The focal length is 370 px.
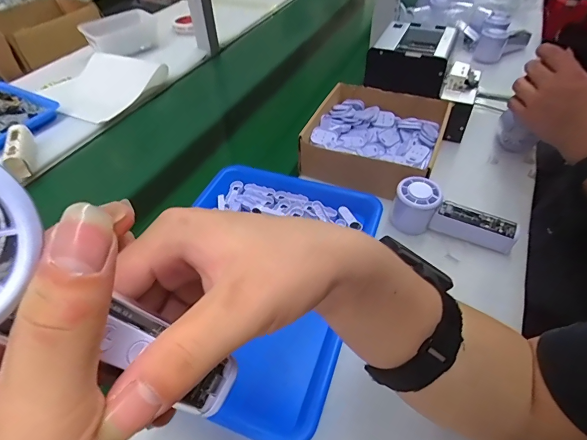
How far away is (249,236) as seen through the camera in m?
0.17

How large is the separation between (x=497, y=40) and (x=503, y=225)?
0.57 m

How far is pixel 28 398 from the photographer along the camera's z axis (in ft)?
0.33

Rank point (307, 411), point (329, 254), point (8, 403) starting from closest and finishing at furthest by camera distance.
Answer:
point (8, 403)
point (329, 254)
point (307, 411)

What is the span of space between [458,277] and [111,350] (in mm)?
422

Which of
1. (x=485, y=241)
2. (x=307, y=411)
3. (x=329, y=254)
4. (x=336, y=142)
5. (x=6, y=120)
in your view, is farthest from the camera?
(x=6, y=120)

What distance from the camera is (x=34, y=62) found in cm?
210.8

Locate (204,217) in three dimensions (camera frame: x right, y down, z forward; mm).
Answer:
(-42, -1, 175)

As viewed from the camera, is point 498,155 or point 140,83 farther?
point 140,83

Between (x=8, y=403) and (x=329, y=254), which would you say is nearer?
(x=8, y=403)

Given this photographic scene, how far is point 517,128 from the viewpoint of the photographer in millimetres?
568

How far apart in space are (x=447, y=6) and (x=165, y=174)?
36.60 inches

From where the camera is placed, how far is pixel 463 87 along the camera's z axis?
2.017 feet

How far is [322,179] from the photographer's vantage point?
1.898ft

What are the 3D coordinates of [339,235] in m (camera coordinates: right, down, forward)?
(0.025, 0.009, 0.201)

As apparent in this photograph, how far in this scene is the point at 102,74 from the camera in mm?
860

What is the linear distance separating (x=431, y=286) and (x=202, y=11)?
90.2cm

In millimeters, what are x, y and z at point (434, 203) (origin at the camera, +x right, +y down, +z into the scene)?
(177, -21, 463)

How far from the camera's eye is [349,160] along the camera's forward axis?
52.5 centimetres

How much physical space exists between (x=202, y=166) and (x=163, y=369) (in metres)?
1.12

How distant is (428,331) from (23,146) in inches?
26.84

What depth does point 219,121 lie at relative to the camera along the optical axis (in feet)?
3.66

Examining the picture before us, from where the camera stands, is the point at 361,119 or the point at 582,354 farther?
the point at 361,119
